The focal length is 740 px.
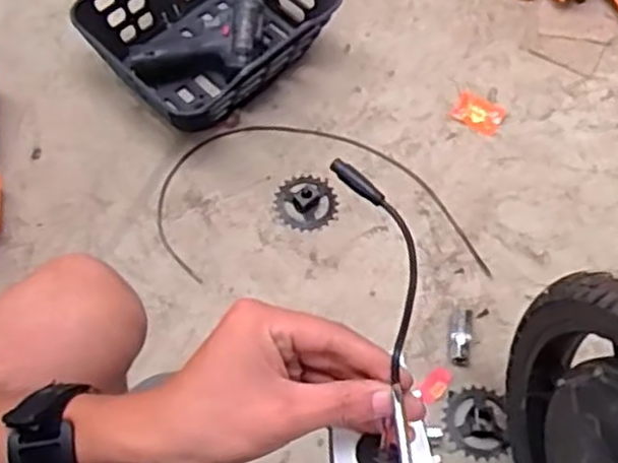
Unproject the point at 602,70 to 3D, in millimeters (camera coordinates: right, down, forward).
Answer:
(453, -249, 1166)

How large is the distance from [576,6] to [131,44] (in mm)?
713

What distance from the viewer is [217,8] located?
46.31 inches

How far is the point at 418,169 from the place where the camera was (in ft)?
3.50

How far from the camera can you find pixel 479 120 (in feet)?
3.65

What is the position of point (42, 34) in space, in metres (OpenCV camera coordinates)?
(-0.422, -0.313, 1.151)

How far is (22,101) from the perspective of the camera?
3.627ft

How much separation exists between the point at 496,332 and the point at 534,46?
48.4cm

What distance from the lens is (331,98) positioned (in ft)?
3.63

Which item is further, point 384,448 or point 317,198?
point 317,198

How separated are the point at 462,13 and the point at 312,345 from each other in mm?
963

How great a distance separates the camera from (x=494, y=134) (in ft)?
3.62

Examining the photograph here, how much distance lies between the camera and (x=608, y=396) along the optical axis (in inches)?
25.60

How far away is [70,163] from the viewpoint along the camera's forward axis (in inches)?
41.16

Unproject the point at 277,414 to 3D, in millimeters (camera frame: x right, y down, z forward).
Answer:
(-15, 88, 352)

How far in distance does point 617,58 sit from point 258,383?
1029 mm

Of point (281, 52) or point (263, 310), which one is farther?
point (281, 52)

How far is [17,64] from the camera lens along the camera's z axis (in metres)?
1.13

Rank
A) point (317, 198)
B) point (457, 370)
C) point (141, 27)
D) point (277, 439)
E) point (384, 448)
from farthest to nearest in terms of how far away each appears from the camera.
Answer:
point (141, 27) → point (317, 198) → point (457, 370) → point (384, 448) → point (277, 439)

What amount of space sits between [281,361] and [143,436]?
0.251 feet

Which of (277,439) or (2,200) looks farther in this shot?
(2,200)

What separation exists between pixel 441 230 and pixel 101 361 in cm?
64.6

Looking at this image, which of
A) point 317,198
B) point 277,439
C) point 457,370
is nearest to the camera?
point 277,439
